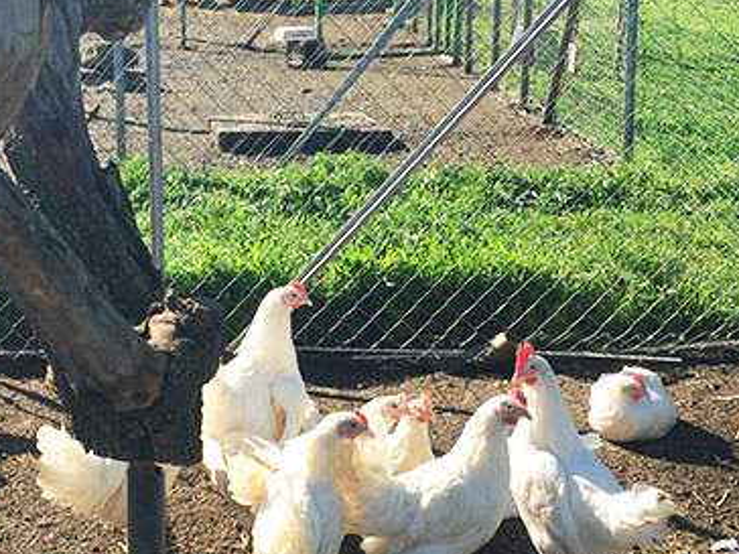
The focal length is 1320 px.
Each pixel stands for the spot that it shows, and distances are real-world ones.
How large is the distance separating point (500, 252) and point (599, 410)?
1531mm

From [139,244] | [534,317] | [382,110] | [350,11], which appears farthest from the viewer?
[350,11]

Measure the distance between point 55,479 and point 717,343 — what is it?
343cm

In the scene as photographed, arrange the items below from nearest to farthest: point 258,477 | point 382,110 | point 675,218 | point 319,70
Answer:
point 258,477 < point 675,218 < point 382,110 < point 319,70

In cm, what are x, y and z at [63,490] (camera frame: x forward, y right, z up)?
(435, -103, -72)

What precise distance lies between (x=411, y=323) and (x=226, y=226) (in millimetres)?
1529

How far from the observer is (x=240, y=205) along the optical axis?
798 cm

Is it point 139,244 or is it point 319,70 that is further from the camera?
point 319,70

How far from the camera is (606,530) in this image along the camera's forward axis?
4.18 m

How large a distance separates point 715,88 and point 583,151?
1.05 metres

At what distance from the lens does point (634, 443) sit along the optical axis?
553 centimetres

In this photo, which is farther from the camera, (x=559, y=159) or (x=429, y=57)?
(x=429, y=57)

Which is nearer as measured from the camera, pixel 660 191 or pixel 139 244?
pixel 139 244

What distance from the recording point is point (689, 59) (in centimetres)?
1117

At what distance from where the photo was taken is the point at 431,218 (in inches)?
302

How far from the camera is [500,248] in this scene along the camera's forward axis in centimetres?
698

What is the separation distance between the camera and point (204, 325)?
342cm

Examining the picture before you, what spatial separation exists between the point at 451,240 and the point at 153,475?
12.3 ft

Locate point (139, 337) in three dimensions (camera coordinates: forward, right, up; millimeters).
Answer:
(3336, -589, -155)

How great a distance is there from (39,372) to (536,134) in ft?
19.5

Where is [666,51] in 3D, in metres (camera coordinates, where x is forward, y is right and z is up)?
(11.30, 2.39, 1.82)

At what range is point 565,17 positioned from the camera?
33.7ft

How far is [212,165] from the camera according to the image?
9.68m
